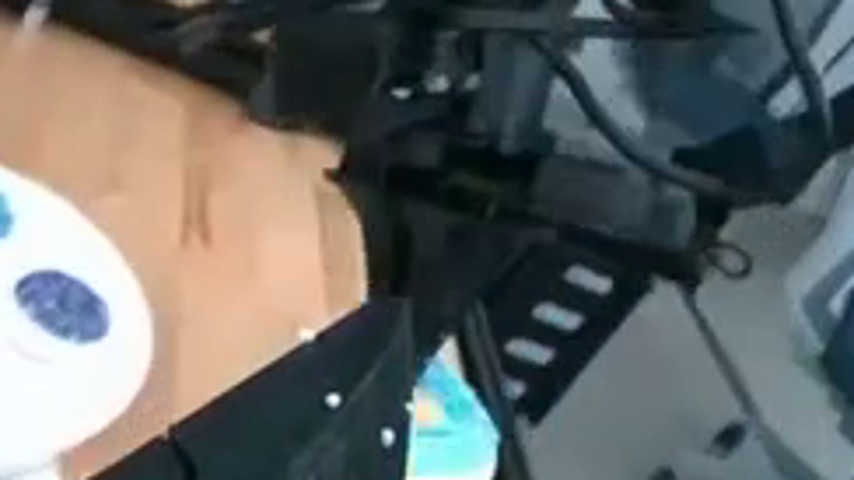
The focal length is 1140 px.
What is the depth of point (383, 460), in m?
0.09
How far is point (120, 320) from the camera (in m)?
0.53
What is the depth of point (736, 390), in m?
2.87
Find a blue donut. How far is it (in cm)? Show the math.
Location: (61, 303)
Edges: (26, 277), (100, 336)
Apparent size = √((100 − 26)² + (336 − 277)²) = 95 px
True size ≈ 4.2 cm
Depth = focal length × true size ÷ apparent size = 1140 × 4.2 ÷ 95 = 50.4 cm
